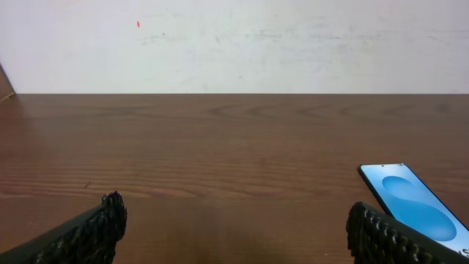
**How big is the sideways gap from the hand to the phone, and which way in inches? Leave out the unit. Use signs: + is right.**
8.8

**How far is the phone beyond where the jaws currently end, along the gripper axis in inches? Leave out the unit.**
6.6

